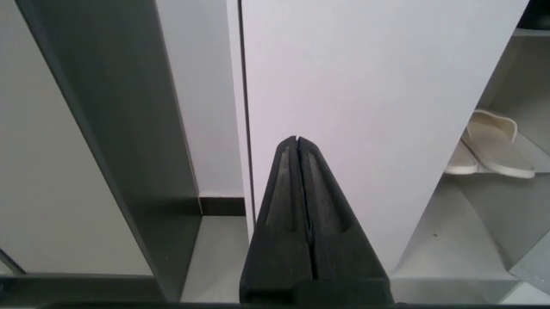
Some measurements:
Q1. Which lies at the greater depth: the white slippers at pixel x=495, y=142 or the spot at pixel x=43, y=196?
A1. white slippers at pixel x=495, y=142

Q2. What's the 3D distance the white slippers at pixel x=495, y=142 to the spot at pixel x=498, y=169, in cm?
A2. 8.0

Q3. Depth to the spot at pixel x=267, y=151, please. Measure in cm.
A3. 36.3

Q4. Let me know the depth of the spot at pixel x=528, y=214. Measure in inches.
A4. 21.3

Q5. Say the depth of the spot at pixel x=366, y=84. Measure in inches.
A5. 12.2

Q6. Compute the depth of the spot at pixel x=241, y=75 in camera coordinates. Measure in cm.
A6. 30.1

